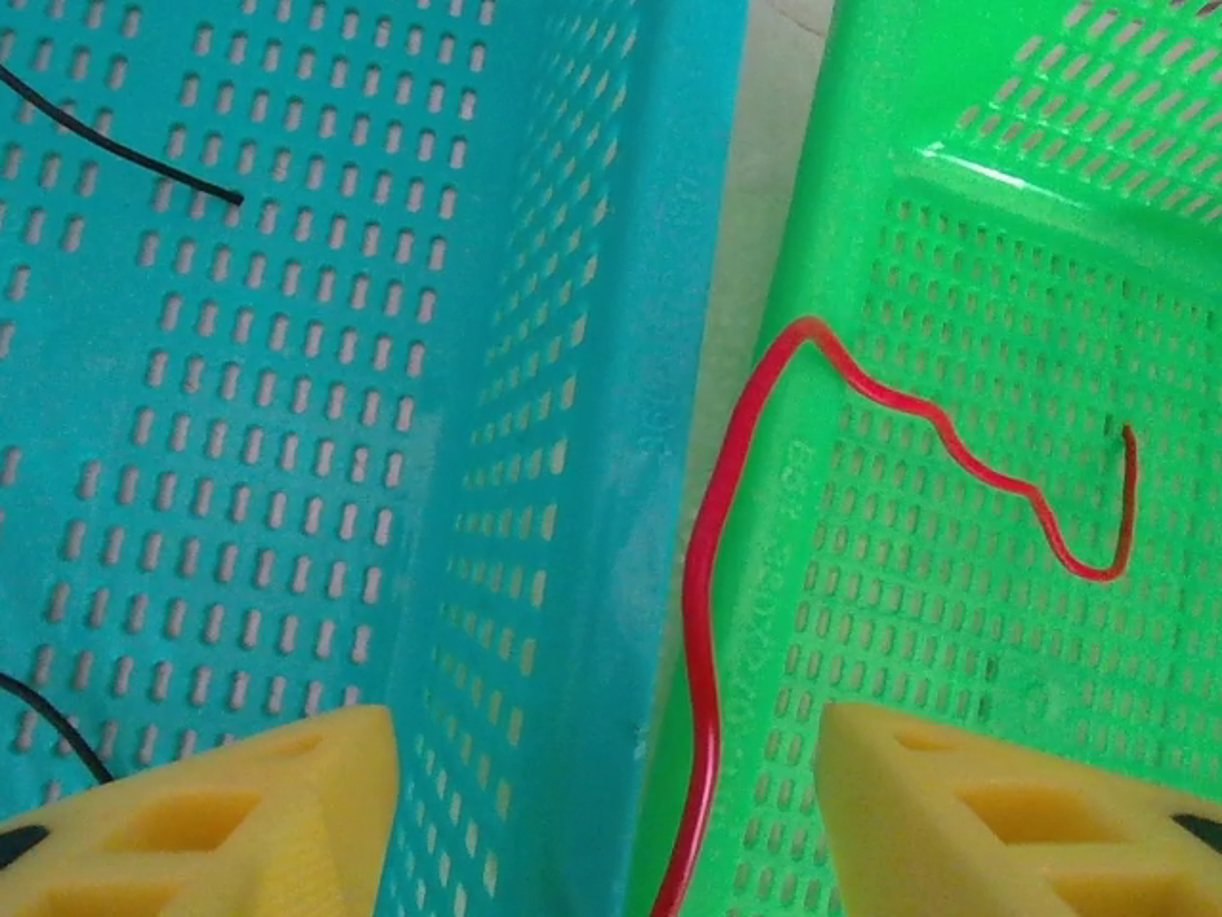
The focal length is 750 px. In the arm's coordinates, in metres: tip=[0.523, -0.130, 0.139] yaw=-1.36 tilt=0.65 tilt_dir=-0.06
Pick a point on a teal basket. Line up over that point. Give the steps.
Teal basket: at (346, 434)
Spot straight below the gripper: (600, 739)
Offset right in the image ≈ -0.046 m
Offset up in the image ≈ 0.059 m
Image right, in the arm's axes = (cos(yaw), sin(yaw)) = (cos(-1.36), sin(-1.36)) = (0.209, -0.978)
Image up, in the arm's axes = (-sin(yaw), cos(yaw)) = (0.978, 0.209)
Move = offset right × image right + offset up × image up = -0.046 × (0.209, -0.978) + 0.059 × (0.978, 0.209) = (0.048, 0.057) m
New position = tip + move = (0.523, -0.130) + (0.048, 0.057) = (0.571, -0.073) m
Distance to move = √(0.048² + 0.057²) = 0.075 m
Lined up before moving (within 0.02 m)? 0.075 ≥ 0.02, so no
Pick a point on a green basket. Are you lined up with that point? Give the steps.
Green basket: at (1003, 239)
Spot straight below the gripper: (600, 739)
Offset right in the image ≈ 0.148 m
Offset up in the image ≈ 0.127 m
Image right, in the arm's axes = (cos(yaw), sin(yaw)) = (cos(-1.36), sin(-1.36)) = (0.209, -0.978)
Image up, in the arm's axes = (-sin(yaw), cos(yaw)) = (0.978, 0.209)
Move = offset right × image right + offset up × image up = 0.148 × (0.209, -0.978) + 0.127 × (0.978, 0.209) = (0.155, -0.118) m
New position = tip + move = (0.523, -0.130) + (0.155, -0.118) = (0.678, -0.248) m
Distance to move = √(0.155² + (-0.118)²) = 0.195 m
Lined up (within 0.02 m)? 0.195 ≥ 0.02, so no
